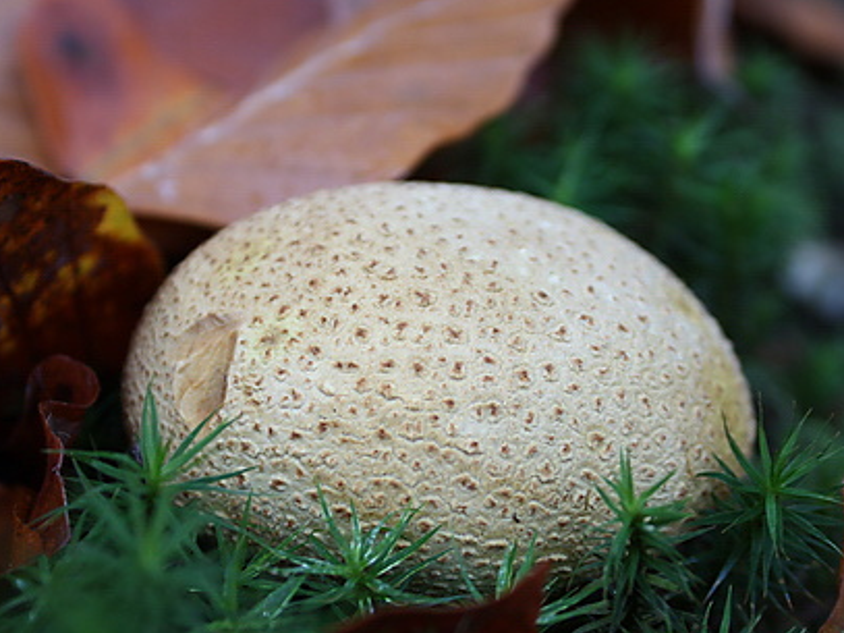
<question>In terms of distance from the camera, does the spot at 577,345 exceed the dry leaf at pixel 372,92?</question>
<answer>No</answer>
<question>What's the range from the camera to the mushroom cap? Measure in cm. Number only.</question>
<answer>15</answer>
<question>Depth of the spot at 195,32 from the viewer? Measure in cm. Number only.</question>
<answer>20</answer>
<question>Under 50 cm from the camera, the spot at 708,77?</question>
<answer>Yes</answer>
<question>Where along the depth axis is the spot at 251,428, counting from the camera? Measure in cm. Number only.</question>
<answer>15</answer>
